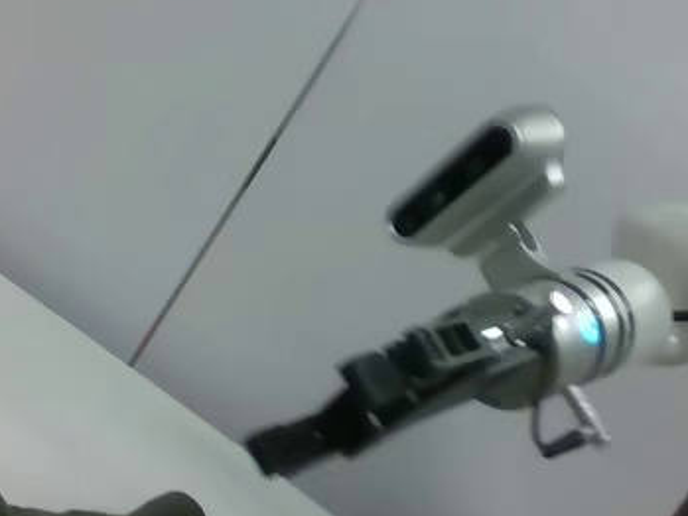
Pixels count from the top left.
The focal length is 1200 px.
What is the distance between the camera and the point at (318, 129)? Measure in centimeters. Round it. Somewhere near 89 cm.
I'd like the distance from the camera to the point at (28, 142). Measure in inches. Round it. 36 in or so.
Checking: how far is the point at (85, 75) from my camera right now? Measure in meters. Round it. Roughly 0.91 m from the viewpoint.
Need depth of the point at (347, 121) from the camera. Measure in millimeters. Depth: 886 mm.
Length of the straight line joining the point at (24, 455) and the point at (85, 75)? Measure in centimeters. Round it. About 39 cm, straight-line.
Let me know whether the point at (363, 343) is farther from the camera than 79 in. no
